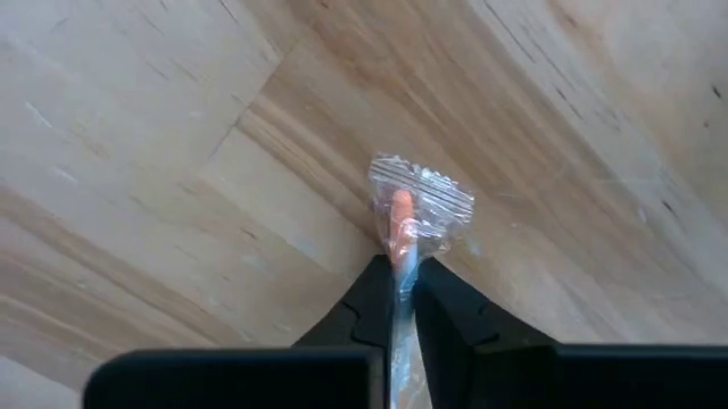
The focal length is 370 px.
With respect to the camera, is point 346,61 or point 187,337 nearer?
point 346,61

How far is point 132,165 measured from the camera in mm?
86

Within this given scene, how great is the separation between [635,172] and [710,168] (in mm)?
21

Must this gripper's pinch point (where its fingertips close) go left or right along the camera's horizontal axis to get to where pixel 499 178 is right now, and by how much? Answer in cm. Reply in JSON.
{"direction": "right", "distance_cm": 2.3}

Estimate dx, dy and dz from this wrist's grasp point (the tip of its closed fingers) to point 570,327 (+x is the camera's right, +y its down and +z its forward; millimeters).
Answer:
(52, 20, 6)

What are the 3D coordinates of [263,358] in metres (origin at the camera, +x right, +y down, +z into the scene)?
(-0.010, 0.014, 0.034)

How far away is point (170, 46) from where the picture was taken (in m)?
0.078

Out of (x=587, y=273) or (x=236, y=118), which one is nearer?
(x=236, y=118)

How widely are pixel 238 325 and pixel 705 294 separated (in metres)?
0.144

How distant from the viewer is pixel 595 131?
92mm

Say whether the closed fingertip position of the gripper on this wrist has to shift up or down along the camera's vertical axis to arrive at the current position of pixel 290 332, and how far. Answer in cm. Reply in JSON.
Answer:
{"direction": "down", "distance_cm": 1.9}

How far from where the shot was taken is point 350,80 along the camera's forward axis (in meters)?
0.084

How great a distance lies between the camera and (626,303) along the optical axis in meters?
0.113

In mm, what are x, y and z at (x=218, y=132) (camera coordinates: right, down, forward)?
(-35, -17, 85)

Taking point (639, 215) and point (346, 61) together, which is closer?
point (346, 61)

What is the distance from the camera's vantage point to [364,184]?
9.3 cm

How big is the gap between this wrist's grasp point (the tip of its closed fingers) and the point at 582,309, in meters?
0.057

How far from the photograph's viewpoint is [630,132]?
0.093m

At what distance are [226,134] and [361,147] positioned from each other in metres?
0.032

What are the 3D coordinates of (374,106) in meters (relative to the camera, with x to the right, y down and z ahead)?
(0.001, -0.023, 0.086)

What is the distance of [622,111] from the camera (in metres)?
0.091

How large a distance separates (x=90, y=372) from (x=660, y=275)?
172 mm

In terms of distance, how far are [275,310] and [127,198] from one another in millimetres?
48

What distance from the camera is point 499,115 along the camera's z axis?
0.089m

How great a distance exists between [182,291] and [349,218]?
50mm
